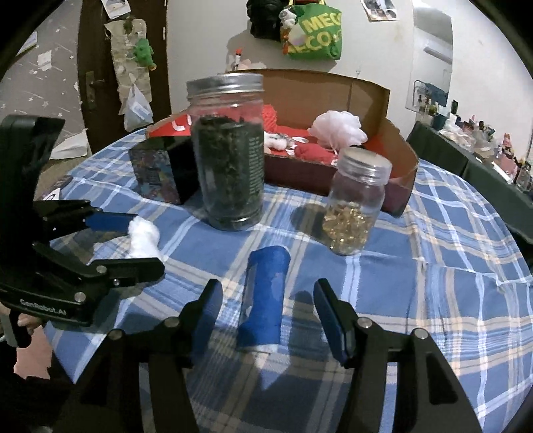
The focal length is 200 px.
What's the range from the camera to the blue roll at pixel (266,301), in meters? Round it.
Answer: I'd say 0.11 meters.
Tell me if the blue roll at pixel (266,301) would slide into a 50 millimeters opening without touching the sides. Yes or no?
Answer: yes
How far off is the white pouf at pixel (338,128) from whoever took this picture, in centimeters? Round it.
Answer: Approximately 28 centimeters.
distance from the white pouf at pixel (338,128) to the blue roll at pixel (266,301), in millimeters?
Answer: The distance is about 285 millimeters.
